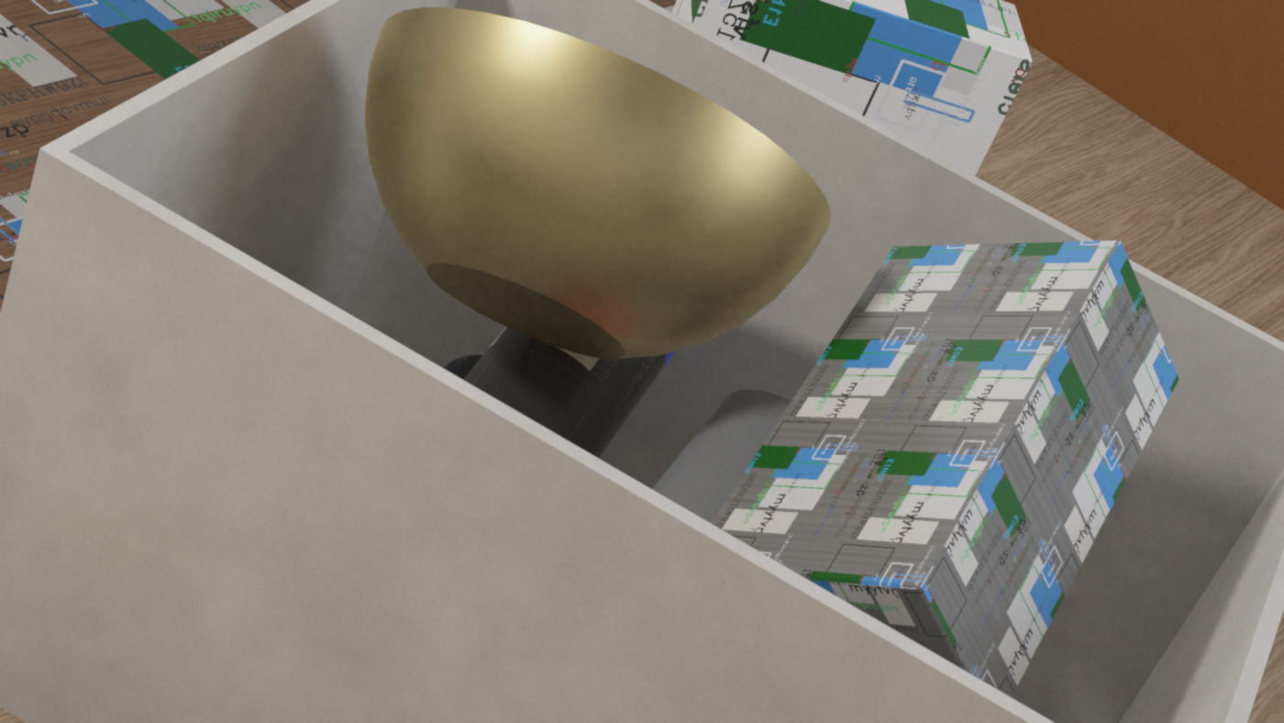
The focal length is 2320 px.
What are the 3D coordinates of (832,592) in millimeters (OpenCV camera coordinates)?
(60, 73, 734)

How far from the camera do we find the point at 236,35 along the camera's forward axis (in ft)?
8.547

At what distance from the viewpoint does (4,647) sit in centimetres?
80.8

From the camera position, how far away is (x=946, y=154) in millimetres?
1103

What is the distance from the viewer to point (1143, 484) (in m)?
0.939

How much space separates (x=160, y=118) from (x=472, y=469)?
0.170 m

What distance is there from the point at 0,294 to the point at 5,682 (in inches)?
52.46

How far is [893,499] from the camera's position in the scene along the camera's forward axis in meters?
0.746

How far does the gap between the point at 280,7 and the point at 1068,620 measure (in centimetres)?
188.7

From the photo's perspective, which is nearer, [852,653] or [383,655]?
[852,653]

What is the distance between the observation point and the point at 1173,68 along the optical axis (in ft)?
5.156

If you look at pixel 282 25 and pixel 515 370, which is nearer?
pixel 282 25

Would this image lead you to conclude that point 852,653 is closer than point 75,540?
Yes

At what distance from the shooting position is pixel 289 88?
85.2 cm

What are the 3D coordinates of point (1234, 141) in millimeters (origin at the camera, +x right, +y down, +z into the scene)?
(399, -148, 1561)

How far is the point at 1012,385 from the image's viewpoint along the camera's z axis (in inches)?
30.08

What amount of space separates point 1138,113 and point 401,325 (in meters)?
0.722
